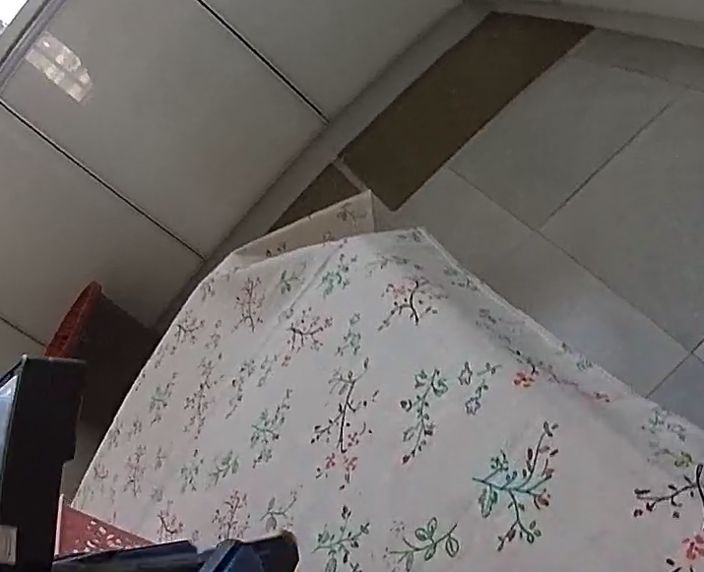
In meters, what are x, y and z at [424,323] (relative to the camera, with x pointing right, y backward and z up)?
(0.042, -0.351, -0.022)

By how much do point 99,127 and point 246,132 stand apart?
0.317m

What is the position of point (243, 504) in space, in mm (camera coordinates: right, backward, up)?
(-79, -392, -144)

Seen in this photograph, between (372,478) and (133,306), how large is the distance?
1.167 m

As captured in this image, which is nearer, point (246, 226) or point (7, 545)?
point (7, 545)

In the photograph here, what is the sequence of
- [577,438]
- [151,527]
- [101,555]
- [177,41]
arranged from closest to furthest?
[101,555] < [577,438] < [151,527] < [177,41]

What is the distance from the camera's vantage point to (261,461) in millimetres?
402

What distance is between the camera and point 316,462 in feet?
1.170

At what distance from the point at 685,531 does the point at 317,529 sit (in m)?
0.207

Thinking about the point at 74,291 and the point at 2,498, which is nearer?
the point at 2,498

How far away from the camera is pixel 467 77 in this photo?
114.9 centimetres

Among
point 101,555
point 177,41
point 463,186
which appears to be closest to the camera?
point 101,555

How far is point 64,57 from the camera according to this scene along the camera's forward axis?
1.071m

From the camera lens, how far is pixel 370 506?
0.302 meters

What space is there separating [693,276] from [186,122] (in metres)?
1.019

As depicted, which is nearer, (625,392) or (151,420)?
(625,392)

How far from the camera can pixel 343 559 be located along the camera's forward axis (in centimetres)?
29.5

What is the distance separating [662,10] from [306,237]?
542mm

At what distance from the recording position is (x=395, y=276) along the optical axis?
0.407m

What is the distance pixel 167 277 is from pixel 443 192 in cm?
70.0

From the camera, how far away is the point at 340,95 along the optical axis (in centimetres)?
128.2

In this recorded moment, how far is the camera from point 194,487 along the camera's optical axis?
1.505 ft

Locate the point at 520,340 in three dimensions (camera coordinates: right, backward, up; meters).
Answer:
(0.093, -0.328, -0.030)
